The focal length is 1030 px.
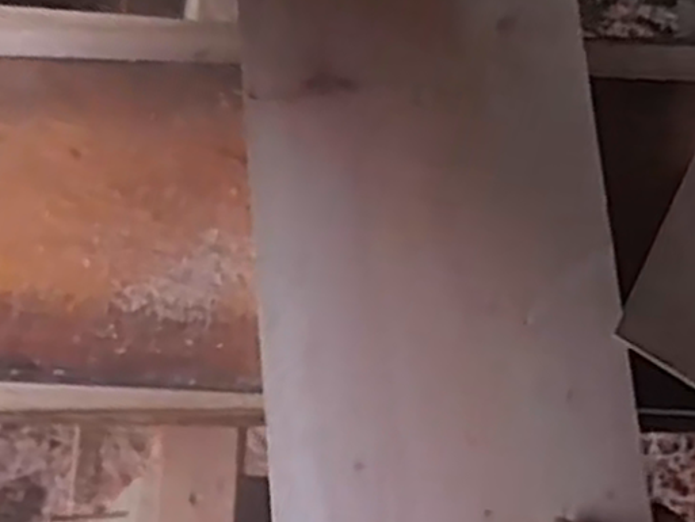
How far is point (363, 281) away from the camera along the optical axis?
0.569 metres

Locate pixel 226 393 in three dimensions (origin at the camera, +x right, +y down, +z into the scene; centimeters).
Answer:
(-7.0, 7.8, 59.8)

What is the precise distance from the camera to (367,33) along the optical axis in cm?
60.1

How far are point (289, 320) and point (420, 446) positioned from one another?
98mm

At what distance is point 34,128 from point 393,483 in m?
0.302

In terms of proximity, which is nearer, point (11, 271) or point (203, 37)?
point (11, 271)

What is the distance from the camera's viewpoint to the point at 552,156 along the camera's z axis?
582mm

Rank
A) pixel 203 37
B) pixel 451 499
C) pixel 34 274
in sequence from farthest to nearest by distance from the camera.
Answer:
pixel 203 37 → pixel 34 274 → pixel 451 499

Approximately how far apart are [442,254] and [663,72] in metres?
0.194

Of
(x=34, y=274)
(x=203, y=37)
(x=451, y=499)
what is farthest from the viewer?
(x=203, y=37)

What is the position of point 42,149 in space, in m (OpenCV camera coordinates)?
(-0.182, -0.066, 0.625)

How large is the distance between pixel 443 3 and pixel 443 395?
0.744 ft

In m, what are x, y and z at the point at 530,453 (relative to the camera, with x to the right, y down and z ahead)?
(0.098, 0.103, 0.548)

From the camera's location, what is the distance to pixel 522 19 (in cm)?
60.9

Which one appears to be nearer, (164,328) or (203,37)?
(164,328)

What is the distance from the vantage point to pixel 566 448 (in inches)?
21.55

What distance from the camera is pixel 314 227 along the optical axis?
571mm

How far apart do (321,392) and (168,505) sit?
15.0 cm

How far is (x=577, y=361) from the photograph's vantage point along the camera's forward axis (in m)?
0.557

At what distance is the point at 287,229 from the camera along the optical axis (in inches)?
22.41

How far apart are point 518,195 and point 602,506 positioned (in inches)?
6.87

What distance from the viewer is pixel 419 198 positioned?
578mm
